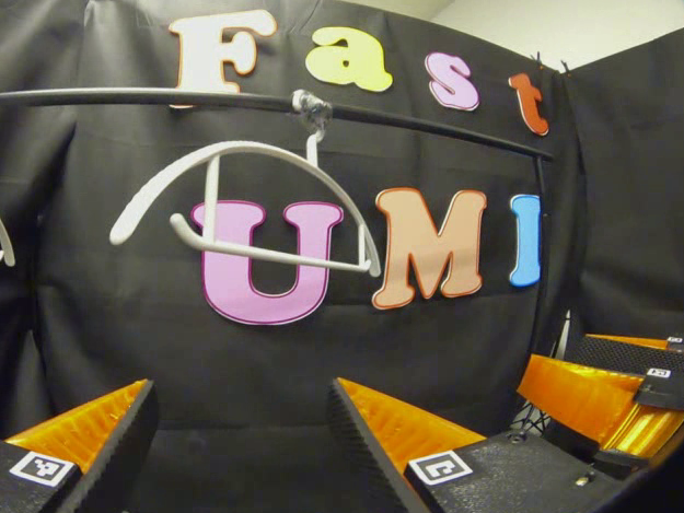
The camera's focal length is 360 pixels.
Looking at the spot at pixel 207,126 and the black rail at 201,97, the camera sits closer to the black rail at 201,97.
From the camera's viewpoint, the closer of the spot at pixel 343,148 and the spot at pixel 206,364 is the spot at pixel 206,364.
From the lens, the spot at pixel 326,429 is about 0.721 metres away.
